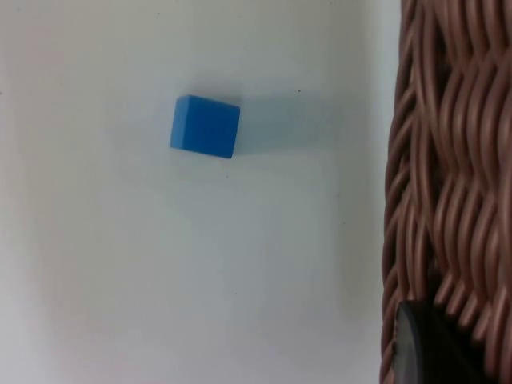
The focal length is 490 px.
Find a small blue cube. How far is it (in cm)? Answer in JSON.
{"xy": [206, 127], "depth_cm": 26.1}
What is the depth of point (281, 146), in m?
0.310
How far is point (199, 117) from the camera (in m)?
0.259
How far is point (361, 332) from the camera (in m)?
0.344
